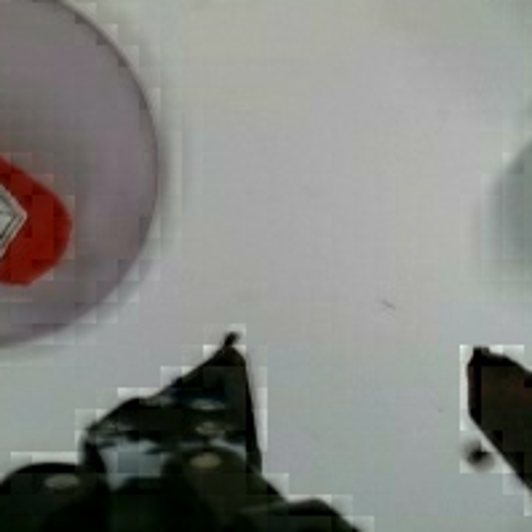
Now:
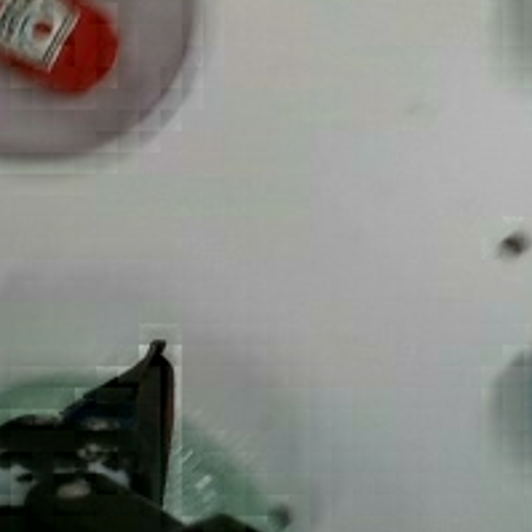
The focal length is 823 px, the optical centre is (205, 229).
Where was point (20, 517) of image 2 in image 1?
on the gripper
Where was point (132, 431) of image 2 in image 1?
on the gripper
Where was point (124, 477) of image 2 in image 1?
on the gripper
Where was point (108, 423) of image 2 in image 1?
on the gripper
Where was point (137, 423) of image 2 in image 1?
on the gripper
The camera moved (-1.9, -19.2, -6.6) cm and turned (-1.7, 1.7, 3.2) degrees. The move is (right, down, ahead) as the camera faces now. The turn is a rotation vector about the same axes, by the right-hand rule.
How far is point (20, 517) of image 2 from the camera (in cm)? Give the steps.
Same point in image 1: it moves with the camera, so can't triangulate
Depth by eye ≈ 10.4 cm
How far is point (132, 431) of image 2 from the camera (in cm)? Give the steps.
Same point in image 1: it moves with the camera, so can't triangulate
Depth by eye ≈ 12.1 cm
